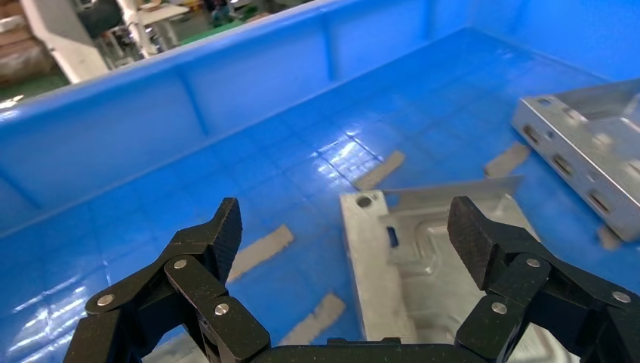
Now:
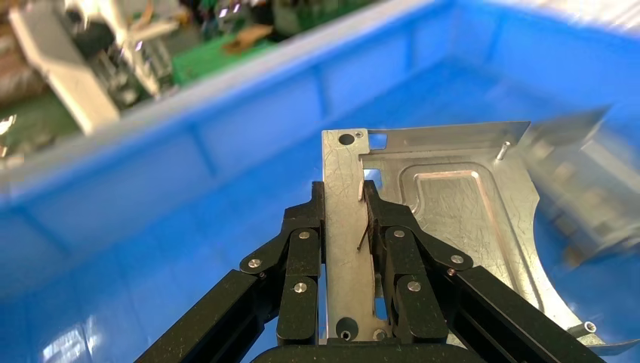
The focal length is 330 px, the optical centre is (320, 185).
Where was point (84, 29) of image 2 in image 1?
[92, 7]
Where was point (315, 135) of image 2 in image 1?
[318, 100]
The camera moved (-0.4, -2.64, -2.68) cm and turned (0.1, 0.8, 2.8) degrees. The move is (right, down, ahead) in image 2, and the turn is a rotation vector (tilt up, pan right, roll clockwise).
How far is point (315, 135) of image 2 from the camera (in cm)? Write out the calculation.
In image 1: (318, 100)
Lens distortion: small
With the camera's turn undone = (318, 100) rotated by (-0.1, -0.8, -2.8) degrees = (309, 101)
Parallax in y = 101 - 135 = -34 px
Pixels from centre = 101 - 185 = -84 px
Depth = (focal length · move down - pixels from centre · move ahead) / parallax = (330 · (-2.64) - (-84) · (-2.68)) / (-34) = (-871.2 - 225.12) / (-34) = -1096.32 / (-34) = 32.2 cm
